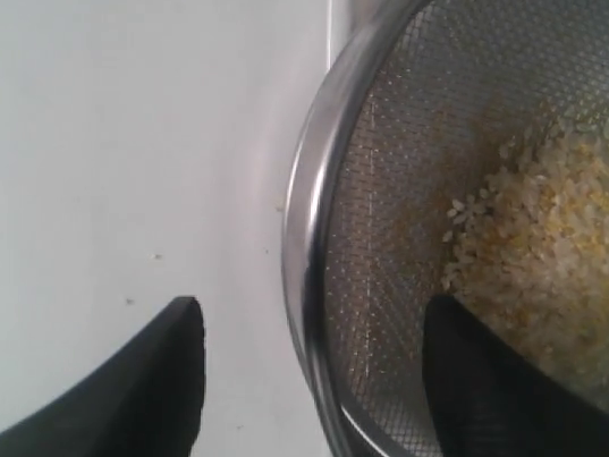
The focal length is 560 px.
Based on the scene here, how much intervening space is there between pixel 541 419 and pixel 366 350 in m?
0.109

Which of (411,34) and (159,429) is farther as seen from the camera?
(411,34)

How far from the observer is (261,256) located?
184 mm

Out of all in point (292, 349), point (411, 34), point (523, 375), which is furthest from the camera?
point (292, 349)

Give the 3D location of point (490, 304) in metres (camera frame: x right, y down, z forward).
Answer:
(0.060, 0.024, 0.182)

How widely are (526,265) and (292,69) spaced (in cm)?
9.7

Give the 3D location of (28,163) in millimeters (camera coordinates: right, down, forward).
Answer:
(-80, -19, 163)

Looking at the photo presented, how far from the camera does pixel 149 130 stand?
0.169 metres

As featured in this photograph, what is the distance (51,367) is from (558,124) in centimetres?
17.9

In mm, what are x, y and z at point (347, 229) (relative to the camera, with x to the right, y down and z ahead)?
(14, 0, 176)

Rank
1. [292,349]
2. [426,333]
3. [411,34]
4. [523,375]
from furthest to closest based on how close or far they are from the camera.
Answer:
[292,349], [411,34], [426,333], [523,375]

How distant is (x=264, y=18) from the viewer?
0.565ft

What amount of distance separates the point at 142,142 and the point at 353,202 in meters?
0.067

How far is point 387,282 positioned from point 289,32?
8.6cm

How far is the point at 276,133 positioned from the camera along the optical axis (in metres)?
0.178

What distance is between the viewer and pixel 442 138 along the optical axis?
0.177 metres

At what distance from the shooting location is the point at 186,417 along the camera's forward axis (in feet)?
0.345

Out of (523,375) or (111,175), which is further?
(111,175)

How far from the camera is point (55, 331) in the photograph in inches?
6.78

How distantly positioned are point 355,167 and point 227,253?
50mm

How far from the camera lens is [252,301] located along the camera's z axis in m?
0.186

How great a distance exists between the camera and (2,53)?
157 millimetres
